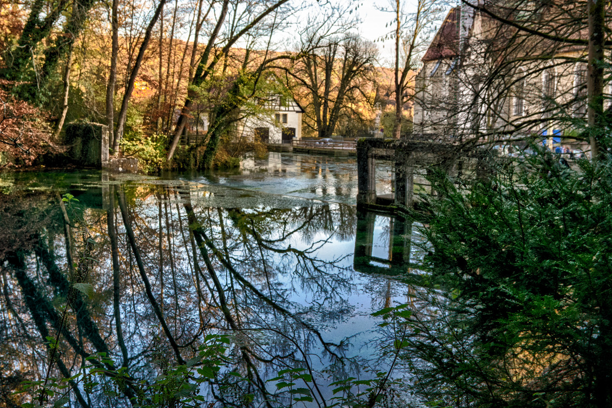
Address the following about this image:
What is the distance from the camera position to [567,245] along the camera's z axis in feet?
9.28

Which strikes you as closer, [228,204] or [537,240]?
[537,240]

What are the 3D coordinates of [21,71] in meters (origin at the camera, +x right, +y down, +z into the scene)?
(-9.93, -4.61, 16.61)

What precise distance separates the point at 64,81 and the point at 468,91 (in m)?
16.9

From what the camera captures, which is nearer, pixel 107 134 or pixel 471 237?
pixel 471 237

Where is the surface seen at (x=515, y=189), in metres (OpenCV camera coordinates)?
(1.42, -0.11, 3.57)

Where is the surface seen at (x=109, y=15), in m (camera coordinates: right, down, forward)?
(-7.83, -7.49, 19.10)

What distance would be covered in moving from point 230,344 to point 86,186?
1257 cm

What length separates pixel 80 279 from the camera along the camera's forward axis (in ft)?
20.0

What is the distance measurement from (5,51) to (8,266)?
12773 mm

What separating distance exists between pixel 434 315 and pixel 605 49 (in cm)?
341

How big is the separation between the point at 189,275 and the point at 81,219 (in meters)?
4.48

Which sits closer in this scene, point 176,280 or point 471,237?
point 471,237

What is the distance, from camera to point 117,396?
11.4ft

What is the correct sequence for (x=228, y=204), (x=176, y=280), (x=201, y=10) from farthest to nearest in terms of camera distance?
(x=201, y=10)
(x=228, y=204)
(x=176, y=280)

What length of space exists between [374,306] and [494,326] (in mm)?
2544

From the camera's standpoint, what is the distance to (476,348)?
11.7ft

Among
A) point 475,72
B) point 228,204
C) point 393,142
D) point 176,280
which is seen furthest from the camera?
point 228,204

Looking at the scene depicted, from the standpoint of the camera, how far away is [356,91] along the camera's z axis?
44.8 meters

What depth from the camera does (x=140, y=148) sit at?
20.6 metres

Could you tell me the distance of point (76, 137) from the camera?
20771mm

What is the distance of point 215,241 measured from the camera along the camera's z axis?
8.68 meters

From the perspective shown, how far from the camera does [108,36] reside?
931 inches
